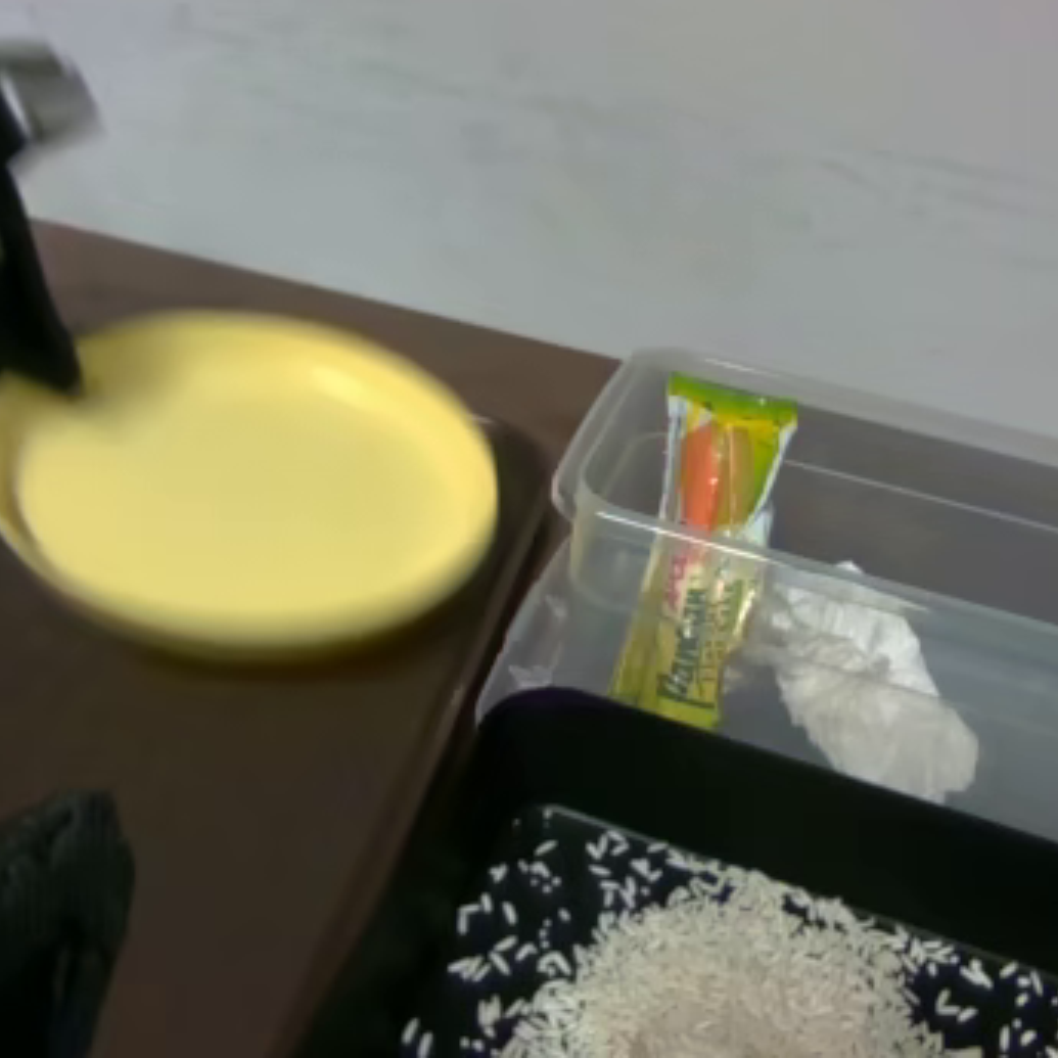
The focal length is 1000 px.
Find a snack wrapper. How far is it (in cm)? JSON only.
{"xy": [734, 427], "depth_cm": 35.0}
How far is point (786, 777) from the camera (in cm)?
28.2
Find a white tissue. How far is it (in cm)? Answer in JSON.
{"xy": [875, 719], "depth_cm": 32.8}
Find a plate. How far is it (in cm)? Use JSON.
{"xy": [243, 501], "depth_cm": 38.3}
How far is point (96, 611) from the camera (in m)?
0.33
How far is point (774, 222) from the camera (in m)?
0.56
